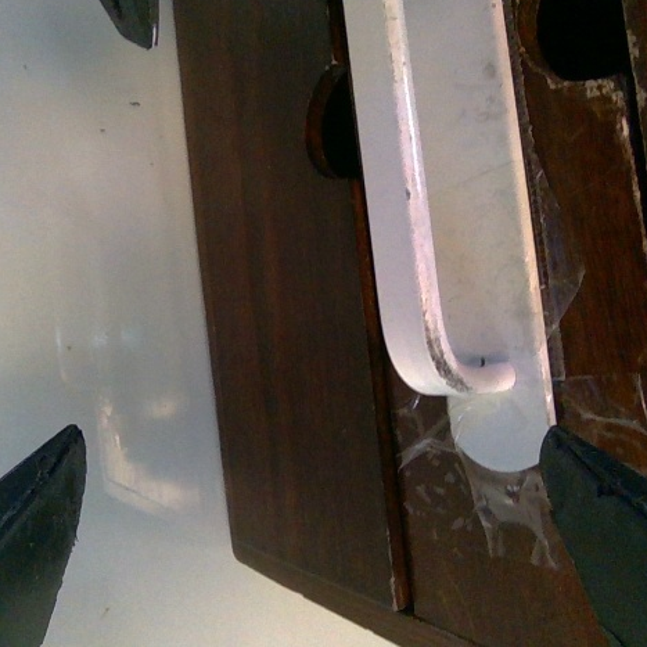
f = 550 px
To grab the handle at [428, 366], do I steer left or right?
Right
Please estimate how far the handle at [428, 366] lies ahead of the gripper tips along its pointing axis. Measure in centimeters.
2.6 cm
